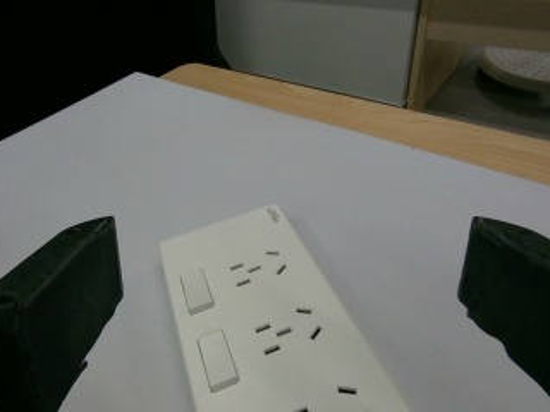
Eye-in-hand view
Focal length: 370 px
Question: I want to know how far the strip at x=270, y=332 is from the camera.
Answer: 18.6 cm.

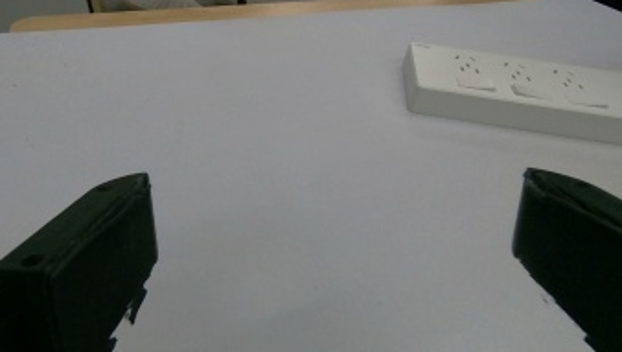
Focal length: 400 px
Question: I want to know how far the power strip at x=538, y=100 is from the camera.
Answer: 31.8 cm.

